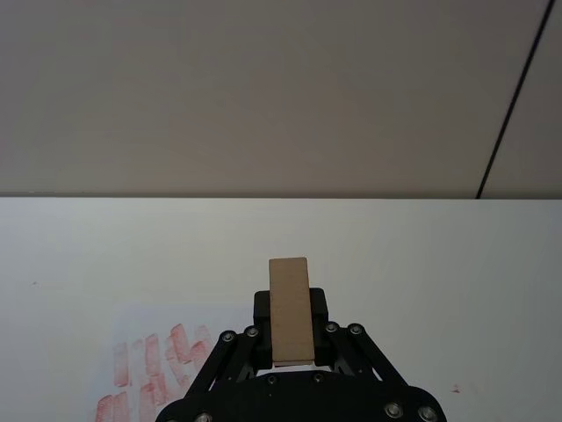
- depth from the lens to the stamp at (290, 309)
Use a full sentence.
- The stamp at (290, 309) sits 15.3 cm from the camera.
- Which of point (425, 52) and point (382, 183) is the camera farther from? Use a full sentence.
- When point (425, 52) and point (382, 183) are compared by camera distance, the farther is point (382, 183).
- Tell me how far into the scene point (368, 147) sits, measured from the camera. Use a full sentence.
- The camera is separated from point (368, 147) by 35.0 cm.
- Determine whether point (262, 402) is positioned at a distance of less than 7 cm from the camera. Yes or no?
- no
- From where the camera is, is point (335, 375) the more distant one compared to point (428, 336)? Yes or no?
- no
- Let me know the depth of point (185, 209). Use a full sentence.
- The depth at point (185, 209) is 43.5 cm.
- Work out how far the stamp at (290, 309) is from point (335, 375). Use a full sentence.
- The stamp at (290, 309) and point (335, 375) are 4.6 cm apart.
